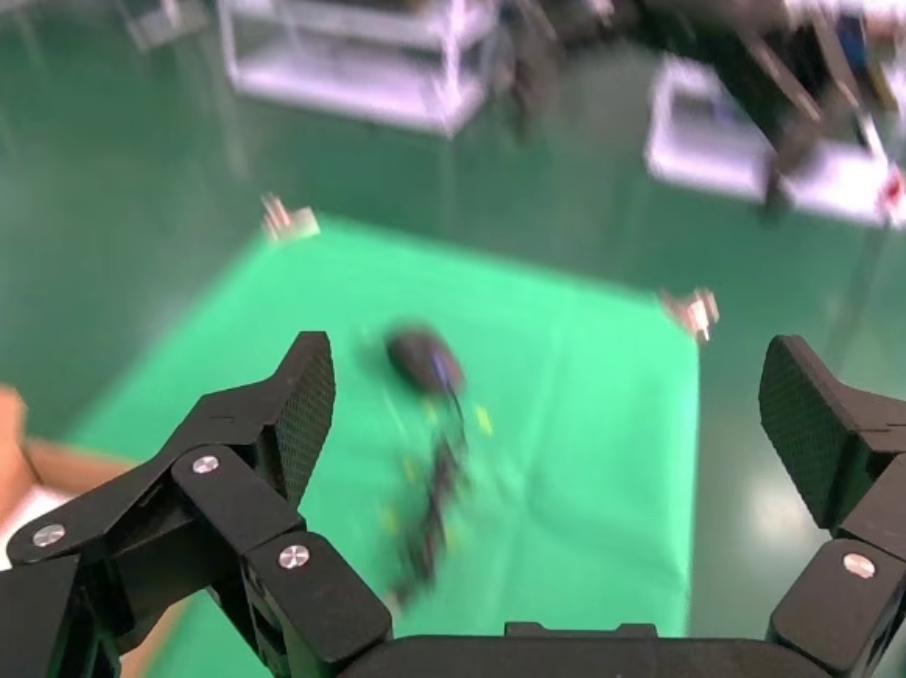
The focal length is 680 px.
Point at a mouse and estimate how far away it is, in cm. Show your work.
Location: (419, 352)
Endpoints: (395, 329), (457, 391)
Size in pixels = sqrt((457 - 395)**2 + (391 - 329)**2) = 88 px
Real size ~ 9.9 cm
Depth = focal length * real size / size in pixels = 680 * 9.9 / 88 = 76.5 cm
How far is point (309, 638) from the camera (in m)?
0.07
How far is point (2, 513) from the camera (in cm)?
52.5
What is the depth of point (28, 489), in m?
0.55
